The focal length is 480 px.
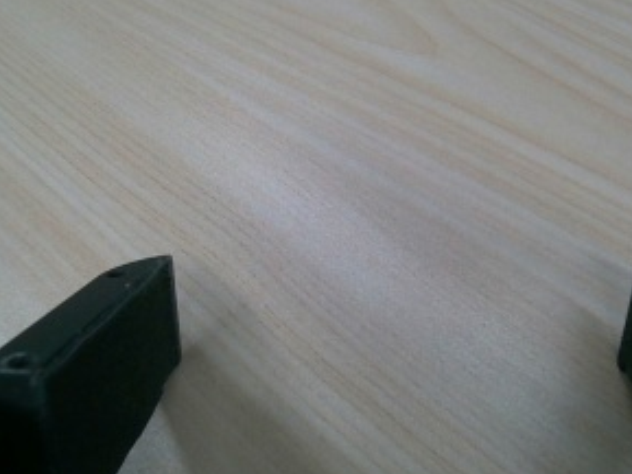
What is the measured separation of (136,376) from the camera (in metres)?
0.07

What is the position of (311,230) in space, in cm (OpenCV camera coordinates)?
(-0.1, -0.2, 11.4)

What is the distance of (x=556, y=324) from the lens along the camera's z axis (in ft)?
0.33

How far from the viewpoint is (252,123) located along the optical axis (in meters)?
0.13

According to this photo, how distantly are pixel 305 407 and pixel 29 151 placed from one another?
3.89 inches

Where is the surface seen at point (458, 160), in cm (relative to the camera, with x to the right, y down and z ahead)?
(3.7, -2.0, 12.1)

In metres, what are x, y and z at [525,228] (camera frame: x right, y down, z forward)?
(0.050, -0.002, 0.110)

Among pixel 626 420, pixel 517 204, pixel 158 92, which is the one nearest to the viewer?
pixel 626 420

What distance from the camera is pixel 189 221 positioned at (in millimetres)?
117

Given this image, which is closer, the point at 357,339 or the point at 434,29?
the point at 357,339

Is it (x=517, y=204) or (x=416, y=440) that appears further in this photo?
(x=517, y=204)

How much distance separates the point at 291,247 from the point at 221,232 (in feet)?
0.06

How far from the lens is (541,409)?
0.09 metres

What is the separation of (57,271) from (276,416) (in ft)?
0.20

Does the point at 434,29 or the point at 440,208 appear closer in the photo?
the point at 440,208

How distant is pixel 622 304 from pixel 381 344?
0.06 meters

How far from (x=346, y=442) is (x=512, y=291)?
48mm

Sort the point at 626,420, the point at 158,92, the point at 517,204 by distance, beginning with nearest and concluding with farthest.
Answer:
the point at 626,420 → the point at 517,204 → the point at 158,92

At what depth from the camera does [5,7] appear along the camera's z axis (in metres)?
0.16

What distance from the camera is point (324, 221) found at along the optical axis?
0.12 meters

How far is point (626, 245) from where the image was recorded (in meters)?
0.11

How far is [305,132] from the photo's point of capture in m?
0.13

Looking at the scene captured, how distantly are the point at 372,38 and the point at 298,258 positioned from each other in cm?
7.6
